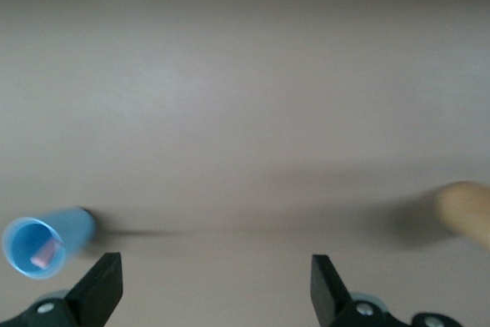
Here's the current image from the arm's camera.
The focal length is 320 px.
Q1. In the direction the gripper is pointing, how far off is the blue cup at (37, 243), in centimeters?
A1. 29.7 cm from the fingertips.

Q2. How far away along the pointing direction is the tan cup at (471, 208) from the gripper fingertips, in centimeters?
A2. The tan cup at (471, 208): 24.4 cm.

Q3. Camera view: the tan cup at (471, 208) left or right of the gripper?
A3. It's right for the tan cup at (471, 208).

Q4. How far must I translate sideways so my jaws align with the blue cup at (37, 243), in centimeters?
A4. Estimate: 28.6 cm to the left.

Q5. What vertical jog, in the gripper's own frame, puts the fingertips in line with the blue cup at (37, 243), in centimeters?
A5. Move 12.1 cm down.

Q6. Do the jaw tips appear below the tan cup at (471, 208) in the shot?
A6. Yes.

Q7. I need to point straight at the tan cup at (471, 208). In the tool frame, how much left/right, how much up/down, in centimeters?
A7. You'd move 31.2 cm to the right and 5.1 cm down.

